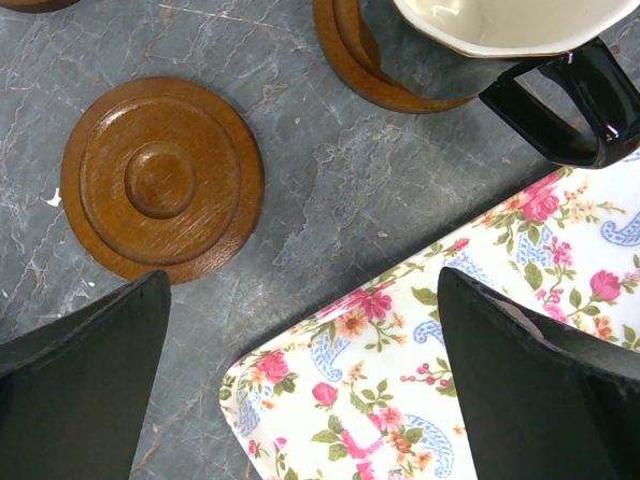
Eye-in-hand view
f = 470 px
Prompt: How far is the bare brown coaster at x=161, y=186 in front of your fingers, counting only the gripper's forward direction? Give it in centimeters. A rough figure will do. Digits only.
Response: 9

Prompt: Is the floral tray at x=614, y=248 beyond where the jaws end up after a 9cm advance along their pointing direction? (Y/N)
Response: N

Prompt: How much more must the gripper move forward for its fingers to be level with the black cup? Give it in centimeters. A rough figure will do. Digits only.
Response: 3

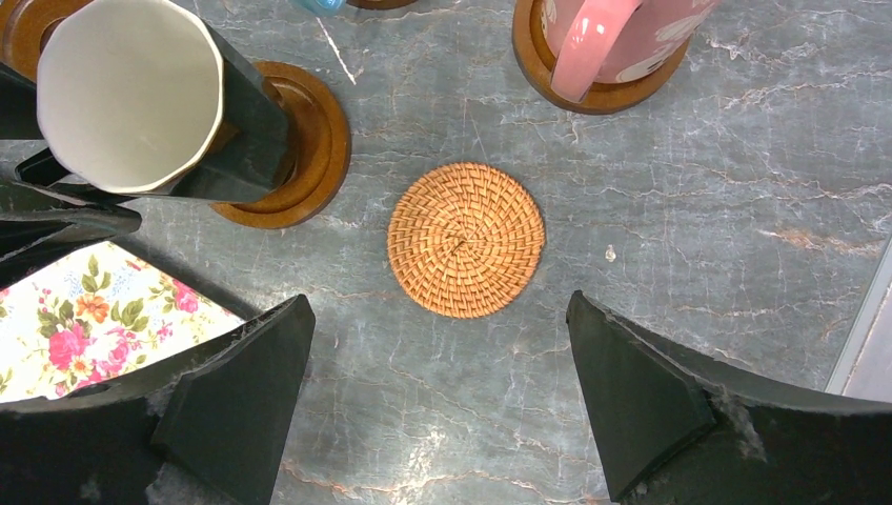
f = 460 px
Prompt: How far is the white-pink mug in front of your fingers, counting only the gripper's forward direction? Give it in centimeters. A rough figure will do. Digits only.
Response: 10

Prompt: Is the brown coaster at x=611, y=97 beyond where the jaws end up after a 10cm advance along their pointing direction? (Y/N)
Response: Y

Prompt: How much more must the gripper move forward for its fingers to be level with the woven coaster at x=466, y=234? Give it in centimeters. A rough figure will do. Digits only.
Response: 11

